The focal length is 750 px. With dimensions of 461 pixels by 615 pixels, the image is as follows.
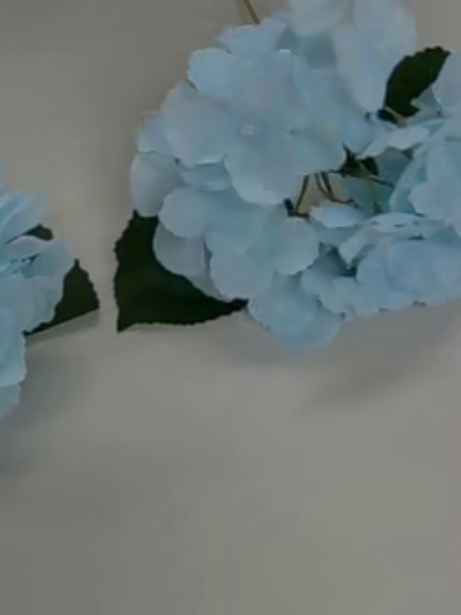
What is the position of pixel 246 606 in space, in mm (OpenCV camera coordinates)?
(8, 132, 319)

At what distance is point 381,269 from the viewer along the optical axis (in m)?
0.338

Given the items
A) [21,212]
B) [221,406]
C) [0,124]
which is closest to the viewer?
[21,212]

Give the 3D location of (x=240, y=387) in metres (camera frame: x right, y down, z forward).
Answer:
(0.005, 0.039, 0.365)

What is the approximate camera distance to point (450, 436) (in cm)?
35.6

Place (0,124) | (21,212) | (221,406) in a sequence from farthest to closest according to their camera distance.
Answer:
(0,124), (221,406), (21,212)

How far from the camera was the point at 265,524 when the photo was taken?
33.5 cm

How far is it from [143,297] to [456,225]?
5.88 inches

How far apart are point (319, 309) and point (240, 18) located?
212 mm

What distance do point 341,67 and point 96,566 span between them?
0.767ft

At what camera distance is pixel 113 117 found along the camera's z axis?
0.436 metres

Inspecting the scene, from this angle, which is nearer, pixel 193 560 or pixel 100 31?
pixel 193 560

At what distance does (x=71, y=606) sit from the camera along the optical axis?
12.48 inches

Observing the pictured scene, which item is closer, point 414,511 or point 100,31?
point 414,511

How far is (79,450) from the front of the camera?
349 mm

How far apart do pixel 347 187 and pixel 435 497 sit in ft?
0.478

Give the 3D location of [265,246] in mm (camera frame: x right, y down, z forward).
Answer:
(14, -25, 326)

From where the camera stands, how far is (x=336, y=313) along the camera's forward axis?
34.5 centimetres

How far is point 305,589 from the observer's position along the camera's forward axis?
0.323 metres

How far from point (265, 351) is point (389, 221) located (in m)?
0.087

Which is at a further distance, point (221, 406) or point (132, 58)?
point (132, 58)

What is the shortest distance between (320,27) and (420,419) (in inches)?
6.96

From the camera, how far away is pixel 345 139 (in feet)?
1.053
